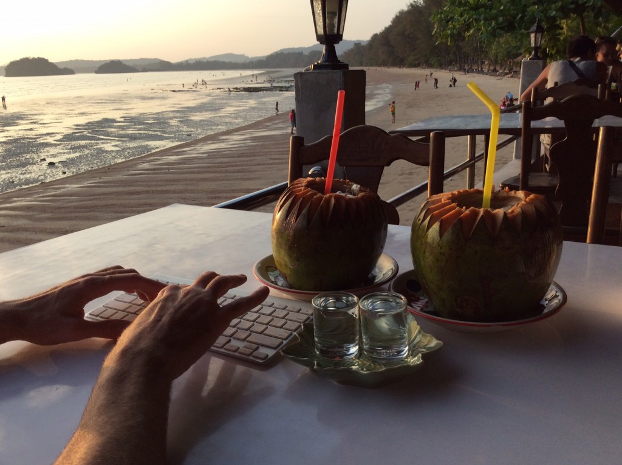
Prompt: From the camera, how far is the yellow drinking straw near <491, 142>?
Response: 32.3 in.

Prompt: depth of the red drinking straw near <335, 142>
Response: 36.6 in.

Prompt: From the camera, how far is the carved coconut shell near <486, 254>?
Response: 30.9 in.

